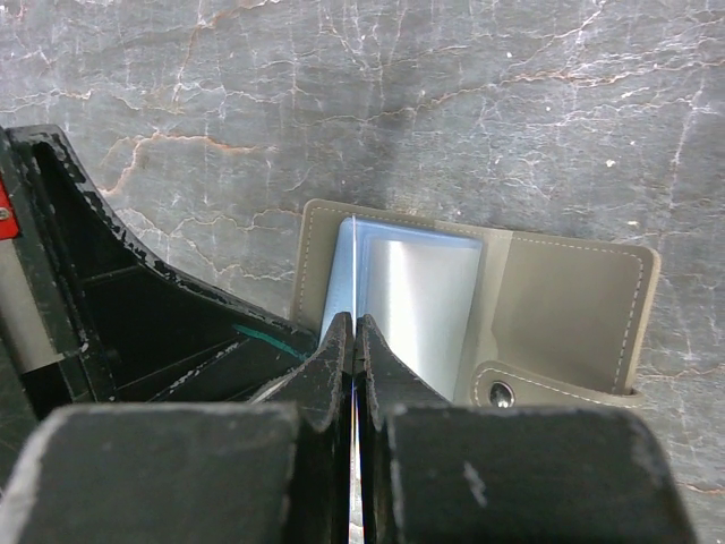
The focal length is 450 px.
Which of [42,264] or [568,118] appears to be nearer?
[42,264]

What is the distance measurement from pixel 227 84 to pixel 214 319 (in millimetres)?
151

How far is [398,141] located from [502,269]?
78 mm

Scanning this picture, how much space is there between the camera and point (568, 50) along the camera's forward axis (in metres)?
0.18

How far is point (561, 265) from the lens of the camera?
0.15m

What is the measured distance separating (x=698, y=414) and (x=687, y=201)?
3.33 inches

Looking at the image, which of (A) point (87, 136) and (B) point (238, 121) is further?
(A) point (87, 136)

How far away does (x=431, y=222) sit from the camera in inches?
8.10

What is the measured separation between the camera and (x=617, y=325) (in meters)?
0.13

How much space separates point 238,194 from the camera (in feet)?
0.78

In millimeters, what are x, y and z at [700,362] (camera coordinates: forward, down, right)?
(174, 35, 134)

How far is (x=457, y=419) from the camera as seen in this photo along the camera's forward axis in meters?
0.03

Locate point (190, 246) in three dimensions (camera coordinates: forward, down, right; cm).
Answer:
(25.1, -1.5, -9.6)

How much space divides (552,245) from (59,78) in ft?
1.01

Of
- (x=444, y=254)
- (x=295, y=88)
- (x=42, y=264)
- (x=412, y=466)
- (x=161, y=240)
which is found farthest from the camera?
(x=161, y=240)

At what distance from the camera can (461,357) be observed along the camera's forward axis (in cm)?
19.5

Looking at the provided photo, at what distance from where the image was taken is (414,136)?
206mm

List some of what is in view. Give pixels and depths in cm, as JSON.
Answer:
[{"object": "holder", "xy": [566, 306], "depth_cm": 14.9}]
